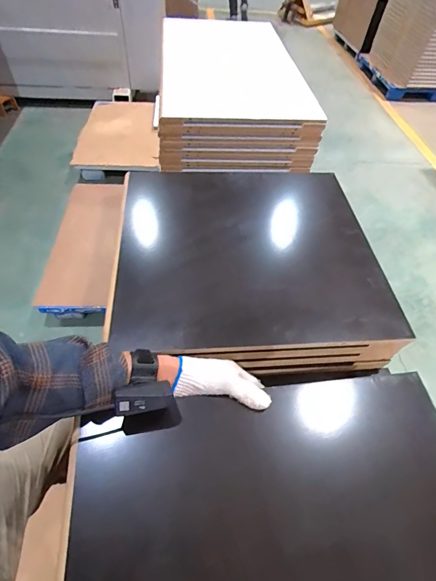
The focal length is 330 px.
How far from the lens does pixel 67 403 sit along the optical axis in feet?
1.296

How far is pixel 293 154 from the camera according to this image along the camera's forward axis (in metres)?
1.081

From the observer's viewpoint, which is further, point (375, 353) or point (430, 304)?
point (430, 304)

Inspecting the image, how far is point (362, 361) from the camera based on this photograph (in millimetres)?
605

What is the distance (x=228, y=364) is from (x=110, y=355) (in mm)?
183

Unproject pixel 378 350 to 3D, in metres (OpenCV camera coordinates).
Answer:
(0.276, 0.103, 0.575)

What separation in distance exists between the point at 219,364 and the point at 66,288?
4.893ft

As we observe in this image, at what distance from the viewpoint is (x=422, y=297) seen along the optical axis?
2.018 m

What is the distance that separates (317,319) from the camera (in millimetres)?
559

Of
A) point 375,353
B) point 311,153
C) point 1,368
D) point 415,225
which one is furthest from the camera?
point 415,225

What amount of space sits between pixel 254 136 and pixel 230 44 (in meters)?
0.624

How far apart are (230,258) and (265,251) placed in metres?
0.068

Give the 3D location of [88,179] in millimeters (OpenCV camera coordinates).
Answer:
(-974, -835, 2517)

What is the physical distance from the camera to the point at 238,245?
650 mm

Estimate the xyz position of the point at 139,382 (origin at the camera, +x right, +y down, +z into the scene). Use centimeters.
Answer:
(-10.0, 11.8, 42.8)

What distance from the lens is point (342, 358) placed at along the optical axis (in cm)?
59.2

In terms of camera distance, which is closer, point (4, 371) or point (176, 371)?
point (4, 371)

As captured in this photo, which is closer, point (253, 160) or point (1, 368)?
point (1, 368)

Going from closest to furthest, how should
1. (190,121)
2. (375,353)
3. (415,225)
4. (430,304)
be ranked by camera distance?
1. (375,353)
2. (190,121)
3. (430,304)
4. (415,225)

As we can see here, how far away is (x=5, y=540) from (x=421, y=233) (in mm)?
2752

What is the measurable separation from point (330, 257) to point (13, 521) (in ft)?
2.389

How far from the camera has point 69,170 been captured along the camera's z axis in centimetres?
247.1

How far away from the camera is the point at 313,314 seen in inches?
22.25
